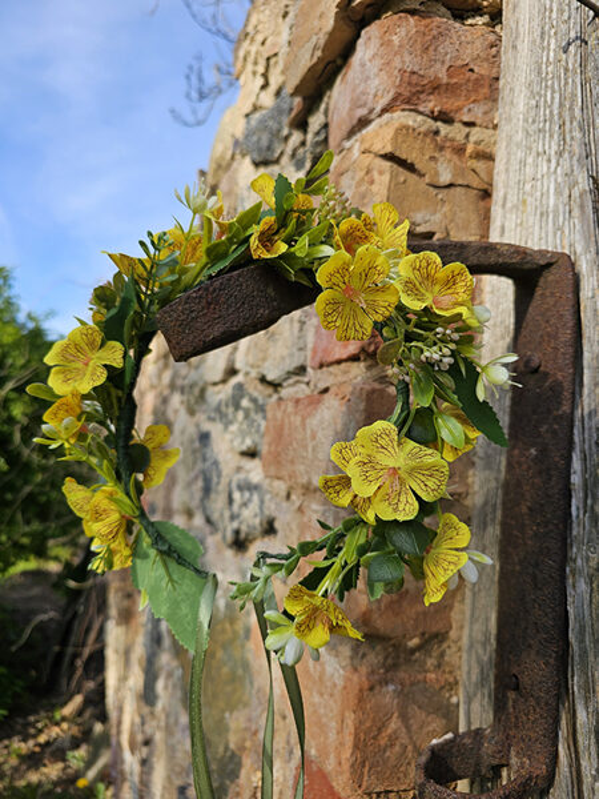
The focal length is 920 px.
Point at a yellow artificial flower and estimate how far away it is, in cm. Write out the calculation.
Pixel: (396, 472)
Opposite edges: (356, 442), (433, 500)
Span in the image = sqrt((433 - 356)^2 + (500 - 442)^2) = 96 px
Real span ≈ 4.4 cm
Depth = focal length * real span / span in the image = 920 * 4.4 / 96 = 42.2 cm
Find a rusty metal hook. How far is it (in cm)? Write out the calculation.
Pixel: (529, 550)
Opposite edges: (501, 798), (561, 255)
Span in the image = sqrt((561 - 501)^2 + (798 - 255)^2) = 546 px
Real span ≈ 29.4 cm
Depth = focal length * real span / span in the image = 920 * 29.4 / 546 = 49.5 cm
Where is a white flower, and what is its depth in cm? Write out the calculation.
Pixel: (286, 639)
Opposite edges: (266, 610), (300, 659)
Span in the image = sqrt((300 - 266)^2 + (659 - 610)^2) = 60 px
Real span ≈ 2.8 cm
Depth = focal length * real span / span in the image = 920 * 2.8 / 60 = 42.9 cm
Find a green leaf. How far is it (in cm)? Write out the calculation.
Pixel: (171, 581)
Opposite edges: (155, 522), (188, 649)
Span in the image = sqrt((188 - 155)^2 + (649 - 522)^2) = 131 px
Real span ≈ 7.1 cm
Depth = focal length * real span / span in the image = 920 * 7.1 / 131 = 49.9 cm
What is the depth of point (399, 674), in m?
0.572
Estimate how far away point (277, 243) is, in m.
0.454
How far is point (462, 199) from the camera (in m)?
0.601
